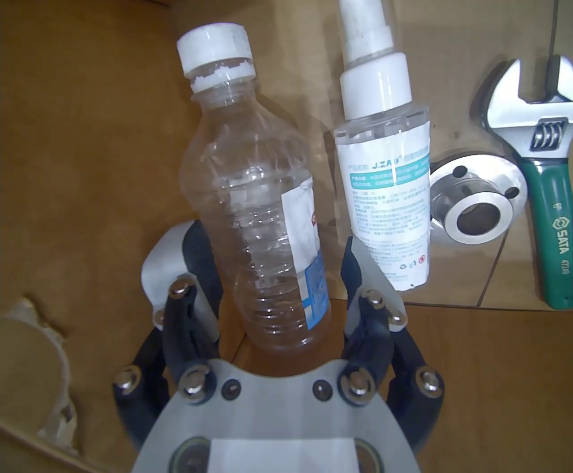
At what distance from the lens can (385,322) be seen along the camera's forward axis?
8.1 cm

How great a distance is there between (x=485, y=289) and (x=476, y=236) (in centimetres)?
6.4

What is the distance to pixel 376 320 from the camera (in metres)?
0.08

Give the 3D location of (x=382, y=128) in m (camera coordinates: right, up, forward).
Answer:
(0.054, 0.057, 0.108)

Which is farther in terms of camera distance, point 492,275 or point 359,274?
point 492,275

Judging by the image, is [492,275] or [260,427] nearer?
[260,427]

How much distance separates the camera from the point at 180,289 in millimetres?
88

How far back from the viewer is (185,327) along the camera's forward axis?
2.99 inches

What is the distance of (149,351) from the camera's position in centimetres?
7.7

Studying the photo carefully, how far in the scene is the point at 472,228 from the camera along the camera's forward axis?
0.419 ft

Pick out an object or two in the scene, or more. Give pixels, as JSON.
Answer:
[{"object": "green-handled wrench", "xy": [545, 178]}, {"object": "metal flange", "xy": [474, 202]}, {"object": "white spray bottle", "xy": [384, 178]}, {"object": "clear water bottle", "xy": [250, 202]}]

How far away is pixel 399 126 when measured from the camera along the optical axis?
4.14 inches

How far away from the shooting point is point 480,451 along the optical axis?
98 millimetres

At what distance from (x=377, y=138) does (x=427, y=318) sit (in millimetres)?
150

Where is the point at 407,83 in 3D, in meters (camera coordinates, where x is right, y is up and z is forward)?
(0.065, 0.079, 0.103)

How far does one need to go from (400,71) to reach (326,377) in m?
0.14

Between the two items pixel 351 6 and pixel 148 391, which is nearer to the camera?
pixel 148 391

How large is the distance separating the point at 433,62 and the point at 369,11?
0.04 meters
